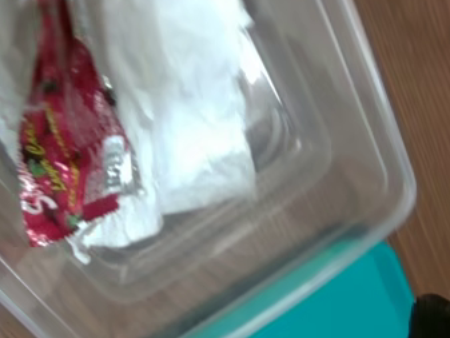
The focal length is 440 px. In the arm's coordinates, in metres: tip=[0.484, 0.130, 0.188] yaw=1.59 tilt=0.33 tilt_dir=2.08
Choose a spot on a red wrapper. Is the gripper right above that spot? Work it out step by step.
Red wrapper: at (74, 142)
Going straight down, the gripper lands at: (121, 141)
Error right in the picture ≈ -0.025 m
Error up in the picture ≈ 0.003 m
Picture right, in the arm's axes = (cos(yaw), sin(yaw)) = (cos(1.59), sin(1.59)) = (-0.019, 1.000)
Picture up, in the arm's axes = (-sin(yaw), cos(yaw)) = (-1.000, -0.019)
Move = error right × picture right + error up × picture up = -0.025 × (-0.019, 1.000) + 0.003 × (-1.000, -0.019) = (-0.003, -0.025) m
Goal = tip + move = (0.484, 0.130) + (-0.003, -0.025) = (0.481, 0.105) m
Distance to move = √((-0.003)² + (-0.025)²) = 0.025 m
Lined up (within 0.02 m)? 0.025 ≥ 0.02, so no
